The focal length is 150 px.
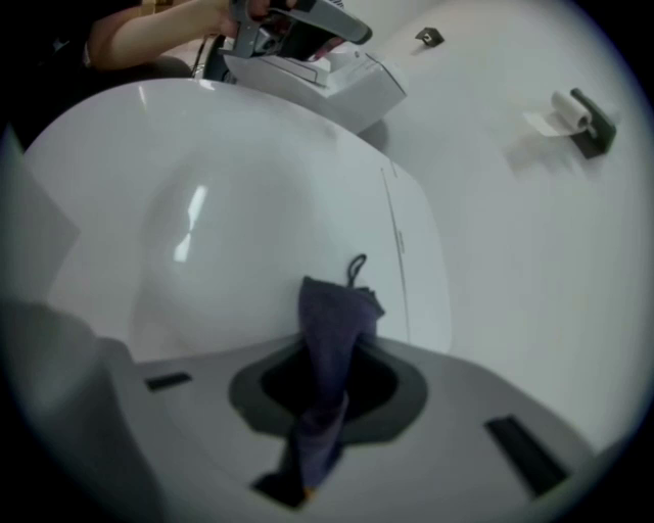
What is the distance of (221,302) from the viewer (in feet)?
0.268

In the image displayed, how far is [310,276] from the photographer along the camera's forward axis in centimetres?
11.8

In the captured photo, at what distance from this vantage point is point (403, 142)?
55.9cm

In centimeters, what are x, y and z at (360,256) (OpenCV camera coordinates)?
(3.1, -0.4, 15.1)

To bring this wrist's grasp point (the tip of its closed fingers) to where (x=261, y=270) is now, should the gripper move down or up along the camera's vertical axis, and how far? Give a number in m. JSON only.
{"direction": "up", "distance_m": 0.046}

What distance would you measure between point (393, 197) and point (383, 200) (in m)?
0.036

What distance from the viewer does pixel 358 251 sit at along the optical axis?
0.152m

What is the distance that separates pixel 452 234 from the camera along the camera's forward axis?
377 mm

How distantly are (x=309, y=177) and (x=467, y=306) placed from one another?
18.22 inches

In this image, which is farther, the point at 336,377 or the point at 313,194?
the point at 313,194

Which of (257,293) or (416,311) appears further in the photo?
(416,311)

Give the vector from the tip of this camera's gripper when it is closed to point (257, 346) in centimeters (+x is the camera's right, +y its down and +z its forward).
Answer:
(-4.0, 0.4, -1.8)

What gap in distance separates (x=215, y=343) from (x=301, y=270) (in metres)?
0.077

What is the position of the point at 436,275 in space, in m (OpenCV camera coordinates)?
(0.203, 0.028, 0.257)

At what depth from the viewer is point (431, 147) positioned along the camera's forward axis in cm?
44.3

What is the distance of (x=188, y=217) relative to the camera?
78mm

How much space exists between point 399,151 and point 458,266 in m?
0.555

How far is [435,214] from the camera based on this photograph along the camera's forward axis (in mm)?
427

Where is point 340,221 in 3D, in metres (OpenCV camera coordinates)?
(0.011, -0.038, 0.148)

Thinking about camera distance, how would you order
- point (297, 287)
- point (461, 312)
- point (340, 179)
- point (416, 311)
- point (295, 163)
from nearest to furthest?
point (297, 287), point (295, 163), point (340, 179), point (416, 311), point (461, 312)

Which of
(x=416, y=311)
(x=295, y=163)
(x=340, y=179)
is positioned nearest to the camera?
(x=295, y=163)

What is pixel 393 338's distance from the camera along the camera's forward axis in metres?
0.158

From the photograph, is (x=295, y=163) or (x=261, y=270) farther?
(x=295, y=163)

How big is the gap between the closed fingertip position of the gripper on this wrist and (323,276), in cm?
4.4

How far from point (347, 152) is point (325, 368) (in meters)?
0.236

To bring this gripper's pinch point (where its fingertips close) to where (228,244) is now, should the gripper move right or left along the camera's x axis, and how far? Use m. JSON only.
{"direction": "left", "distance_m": 0.059}

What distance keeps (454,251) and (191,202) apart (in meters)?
0.532
